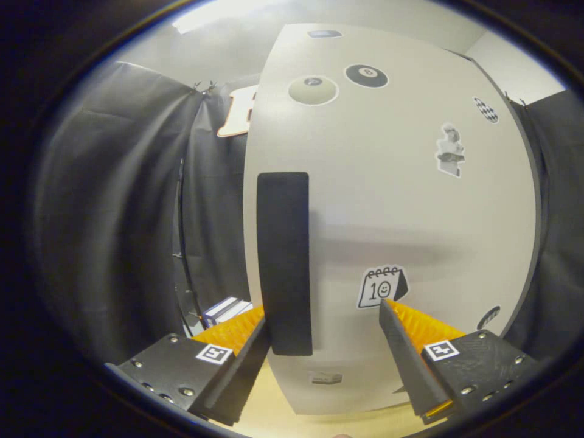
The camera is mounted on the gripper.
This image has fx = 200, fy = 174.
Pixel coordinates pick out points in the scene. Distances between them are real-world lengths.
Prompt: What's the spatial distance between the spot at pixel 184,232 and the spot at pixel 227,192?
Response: Just about 28.5 centimeters.

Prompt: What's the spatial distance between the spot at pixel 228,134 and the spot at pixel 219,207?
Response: Just about 34.2 centimeters.

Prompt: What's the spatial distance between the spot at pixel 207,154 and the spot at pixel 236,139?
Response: Just about 15.3 centimeters.

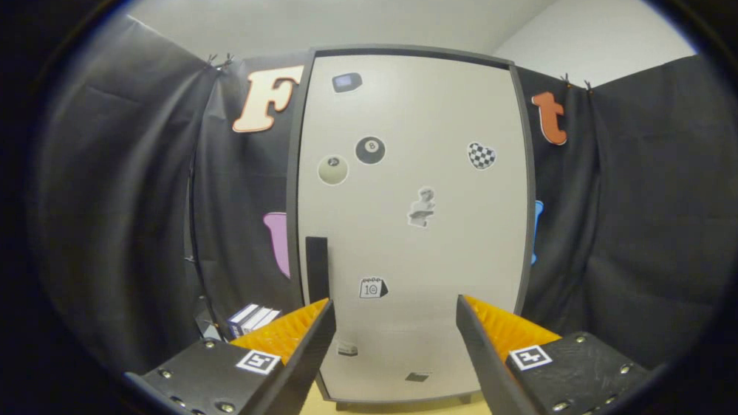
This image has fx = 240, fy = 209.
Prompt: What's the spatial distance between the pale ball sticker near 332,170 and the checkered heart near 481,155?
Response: Just about 21.9 centimeters.

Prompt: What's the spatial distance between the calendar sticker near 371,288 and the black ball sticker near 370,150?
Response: Just about 22.8 centimeters.

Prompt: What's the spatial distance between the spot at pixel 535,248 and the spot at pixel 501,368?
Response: Just about 96.9 centimeters.

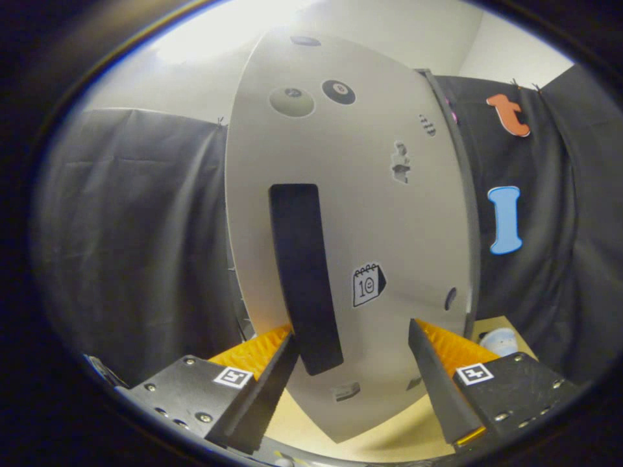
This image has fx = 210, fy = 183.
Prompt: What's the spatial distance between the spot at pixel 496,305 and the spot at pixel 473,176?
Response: Just about 68.1 centimeters.

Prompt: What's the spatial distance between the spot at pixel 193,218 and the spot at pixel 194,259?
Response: Just about 21.9 centimeters.

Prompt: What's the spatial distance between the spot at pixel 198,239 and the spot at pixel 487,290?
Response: Just about 136.2 centimeters.

